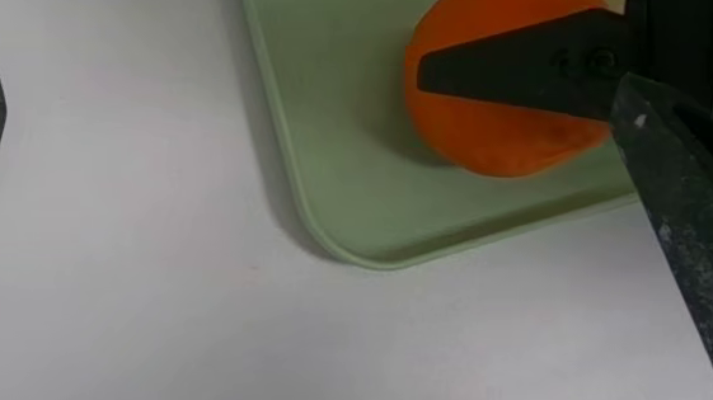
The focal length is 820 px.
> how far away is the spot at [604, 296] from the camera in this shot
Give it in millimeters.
355 mm.
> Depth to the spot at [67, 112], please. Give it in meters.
0.273 m.
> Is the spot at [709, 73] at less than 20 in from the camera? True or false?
True.
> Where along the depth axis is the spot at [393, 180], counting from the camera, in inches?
12.6 in.
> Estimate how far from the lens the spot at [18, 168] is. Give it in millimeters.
264 mm.
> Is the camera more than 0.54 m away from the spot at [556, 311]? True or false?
False.
